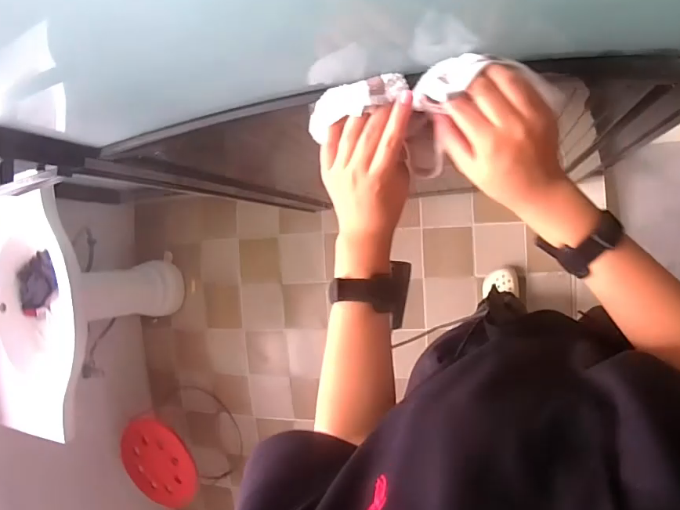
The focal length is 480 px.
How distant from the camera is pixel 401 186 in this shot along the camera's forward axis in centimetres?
43.0

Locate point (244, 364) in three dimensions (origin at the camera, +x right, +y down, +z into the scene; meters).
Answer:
(-0.322, 0.355, 1.542)

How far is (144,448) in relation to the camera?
135.0 centimetres

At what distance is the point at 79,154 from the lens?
49.4 cm

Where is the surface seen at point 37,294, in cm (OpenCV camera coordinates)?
(-71.8, 8.9, 96.9)

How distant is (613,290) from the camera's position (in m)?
0.339

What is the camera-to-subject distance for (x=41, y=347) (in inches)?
40.44

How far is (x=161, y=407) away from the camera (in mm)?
1640

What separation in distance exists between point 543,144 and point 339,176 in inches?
6.98

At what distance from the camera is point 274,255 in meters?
1.498

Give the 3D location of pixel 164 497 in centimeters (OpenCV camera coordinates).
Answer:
(-60.2, 76.6, 134.9)

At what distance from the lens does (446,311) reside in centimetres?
131.4

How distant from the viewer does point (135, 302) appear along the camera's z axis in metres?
1.428
